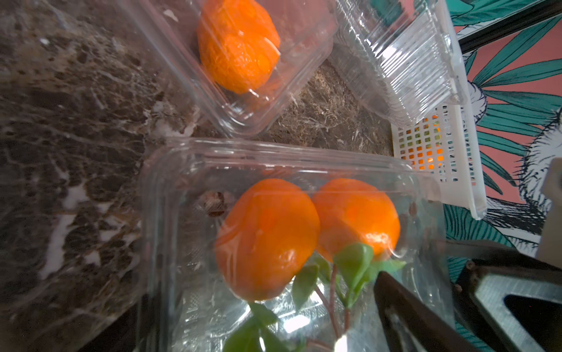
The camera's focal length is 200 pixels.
Say the depth of the container near x=200, y=317. In millimeters, please. No need to be exact. Digits only.
123

How far must I push the gripper forward so the fingertips line up with the orange near x=237, y=32 (millimeters)? No need to be exact. Digits only.
83

What is the two-direction offset between the gripper axis and the orange near x=237, y=32 (millimeters)? No need to be exact. Digits only. Count right and up as positive.
-24, +104

In the wrist view, how should the gripper be shifted to sit in line with the container near x=200, y=317 (millimeters)? No need to be exact. Digits only. Use signs: + is right and up.
-48, -44

